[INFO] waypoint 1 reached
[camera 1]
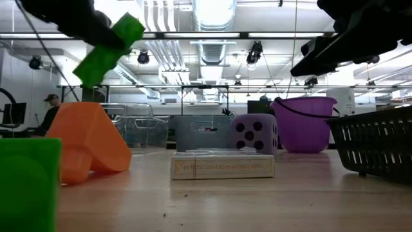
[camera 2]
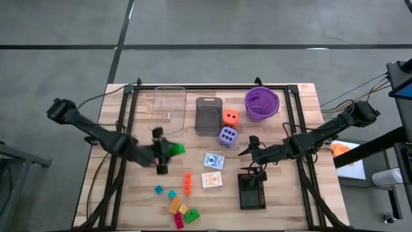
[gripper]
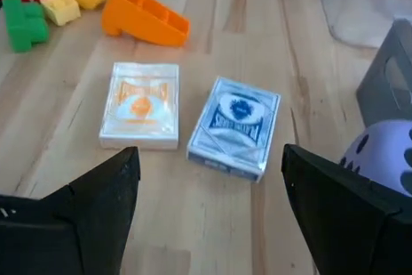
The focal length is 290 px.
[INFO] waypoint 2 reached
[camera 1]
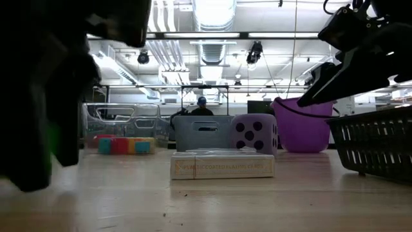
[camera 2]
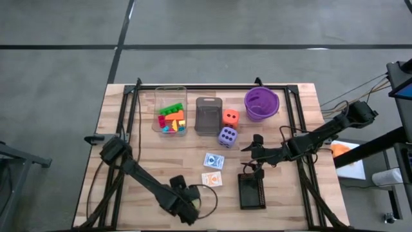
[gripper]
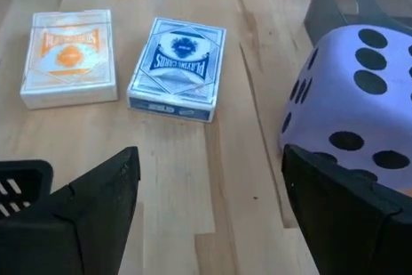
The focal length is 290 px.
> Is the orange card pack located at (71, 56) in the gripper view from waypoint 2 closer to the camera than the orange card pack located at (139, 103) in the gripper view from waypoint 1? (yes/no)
yes
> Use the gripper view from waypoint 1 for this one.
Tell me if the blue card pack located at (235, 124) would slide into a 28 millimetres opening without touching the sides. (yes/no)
no
